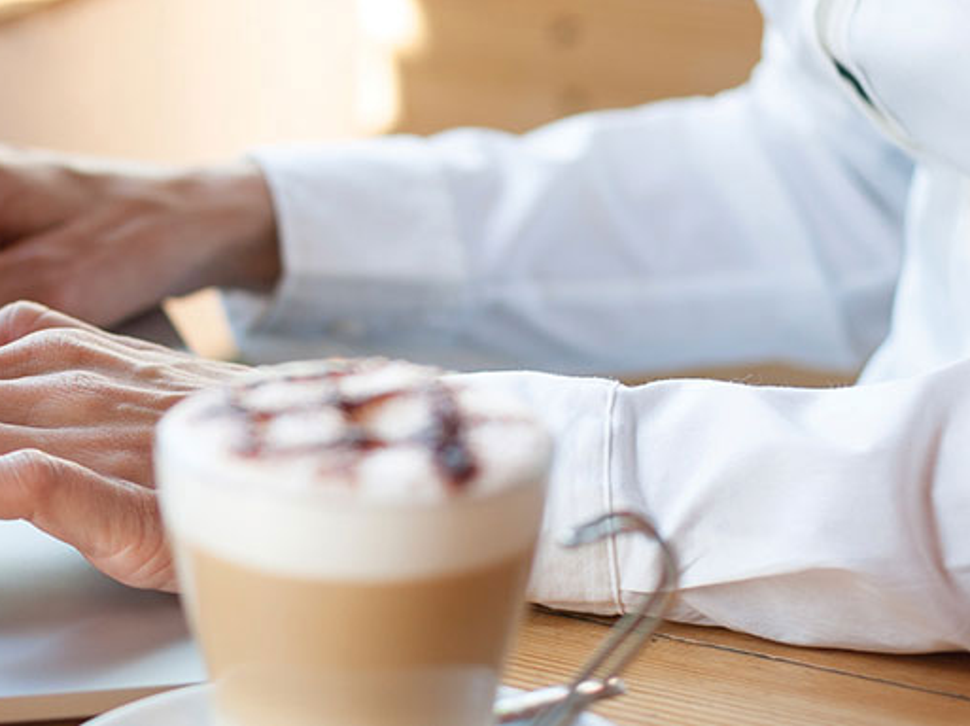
Q1. I'd like to know which is nearer the camera: the milk foam or pixel [553, 282]. Answer in a sentence.
A1. Of pixel [553, 282] and the milk foam, the one nearer the lens is the milk foam.

Q2. When you look at this photo, can you tell me which of the two, pixel [677, 545] or pixel [343, 307], is positioned farther away from the camera that took it? Answer in a sentence.
A2. Checking pixel [677, 545] against pixel [343, 307], the farther from the camera turns out to be pixel [343, 307].

Q3. I want to know how far the milk foam seen at [354, 473] is from the shirt cuff seen at [575, 490]. (Unit: centimeters) Answer in a sentence.
A3. The shirt cuff seen at [575, 490] lies at a distance from the milk foam seen at [354, 473] of about 23 centimetres.

Q4. What is the distance between the camera and the shirt cuff seen at [575, 490] in centimeters? Answer in a sentence.
A4. Relative to the camera, the shirt cuff seen at [575, 490] sits at a depth of 89 centimetres.

Q5. Please report the distance between the lens and pixel [829, 507]. (Unit: centimeters) Answer in a sentence.
A5. The camera sees pixel [829, 507] at a depth of 86 centimetres.

Q6. What's the straight distance from pixel [829, 507] over to pixel [553, 282] in centimeters? Answer in a sentence.
A6. A string stretched from pixel [829, 507] to pixel [553, 282] would measure 45 centimetres.

Q7. Distance, pixel [677, 545] to pixel [343, 307] in centimeters? Answer in a sentence.
A7. From pixel [677, 545] to pixel [343, 307] it is 40 centimetres.

